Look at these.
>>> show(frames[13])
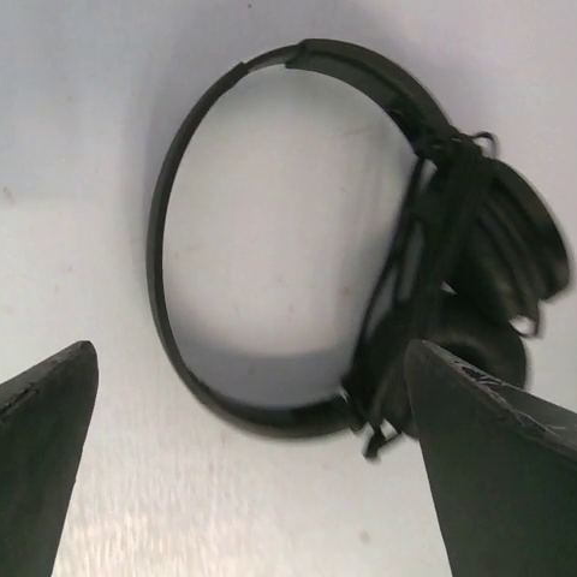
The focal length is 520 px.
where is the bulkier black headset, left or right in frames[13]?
Right.
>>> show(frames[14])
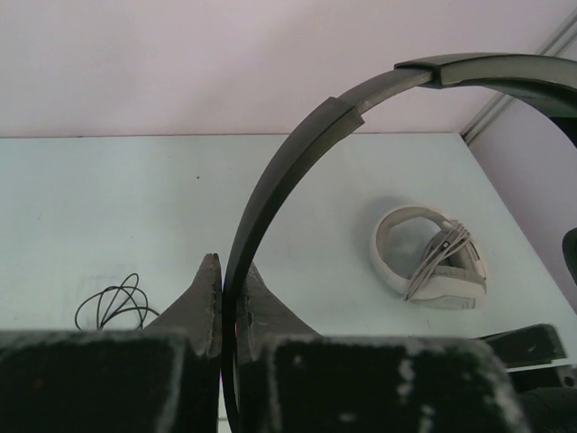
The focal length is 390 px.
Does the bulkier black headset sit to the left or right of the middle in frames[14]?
Right.
